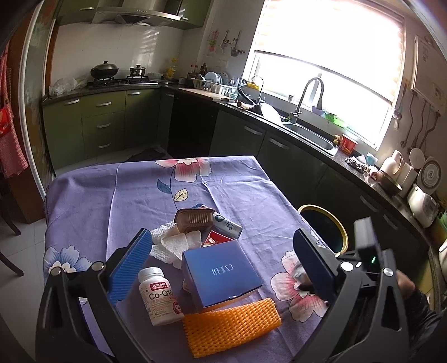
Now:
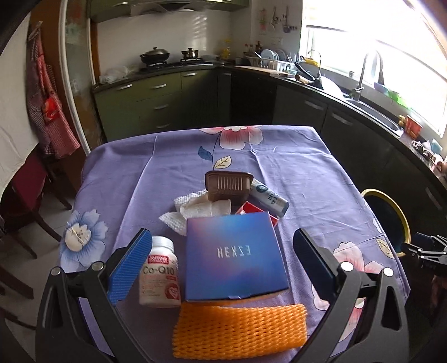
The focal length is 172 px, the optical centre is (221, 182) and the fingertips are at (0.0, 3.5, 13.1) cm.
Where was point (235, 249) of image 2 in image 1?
[223, 268]
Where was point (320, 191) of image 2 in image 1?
[264, 214]
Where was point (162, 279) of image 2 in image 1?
[168, 300]
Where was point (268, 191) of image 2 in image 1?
[225, 220]
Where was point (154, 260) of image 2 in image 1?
[156, 287]
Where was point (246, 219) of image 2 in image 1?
[223, 247]
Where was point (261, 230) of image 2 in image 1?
[235, 253]
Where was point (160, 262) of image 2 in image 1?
[161, 287]
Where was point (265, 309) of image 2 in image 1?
[244, 306]
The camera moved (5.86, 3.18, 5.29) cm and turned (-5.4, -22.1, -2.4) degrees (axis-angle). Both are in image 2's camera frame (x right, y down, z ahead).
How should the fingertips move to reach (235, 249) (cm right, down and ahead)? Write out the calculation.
In image 1: (223, 268)
Lens distortion: small
Without the rotation = (223, 268) rotated by (5.4, 22.1, 2.4) degrees = (288, 256)
Parallax in x = 288 - 235 = 53 px
Pixels from centre = 288 - 221 = 67 px
Depth = (focal length * move right - pixels from centre * move ahead) / parallax = (172 * 5.86 - 67 * 5.29) / 53 = (1007.92 - 354.43) / 53 = 653.49 / 53 = 12.3 cm
Right of the camera: about 1.1 cm
Down from the camera: about 5.1 cm
From the fingertips = (right, down, depth) - fingertips = (1.1, 5.1, 12.3) - (0.0, 3.5, 13.1) = (1.1, 1.6, -0.8) cm
Between the fingers? maybe
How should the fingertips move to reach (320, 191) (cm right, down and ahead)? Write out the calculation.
In image 1: (264, 214)
Lens distortion: too large to triangulate
Depth by eye: about 30.0 cm
Right of the camera: about 19.4 cm
Down from the camera: about 1.7 cm
From the fingertips = (right, down, depth) - fingertips = (19.4, 1.7, 30.0) - (0.0, 3.5, 13.1) = (19.4, -1.8, 16.9) cm
Between the fingers? no
